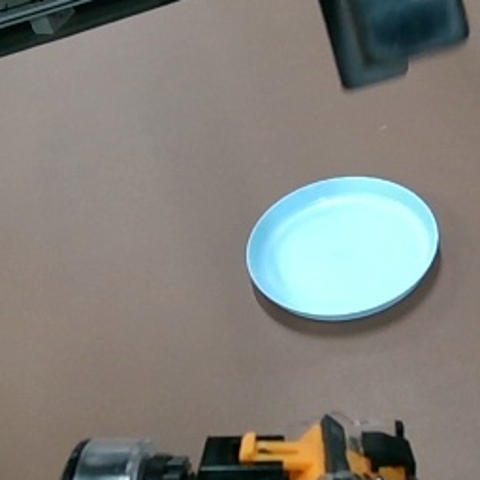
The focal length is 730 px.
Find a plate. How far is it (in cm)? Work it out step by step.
Position in the image: (345, 247)
Endpoints: (247, 248), (435, 248)
Apparent span = 435 - 247 = 188 px
True span ≈ 18.3 cm
Distance = focal length * true span / apparent span = 730 * 18.3 / 188 = 71.1 cm
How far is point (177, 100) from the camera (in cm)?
97.6
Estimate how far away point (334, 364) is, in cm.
63.0
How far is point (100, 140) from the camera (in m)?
0.945
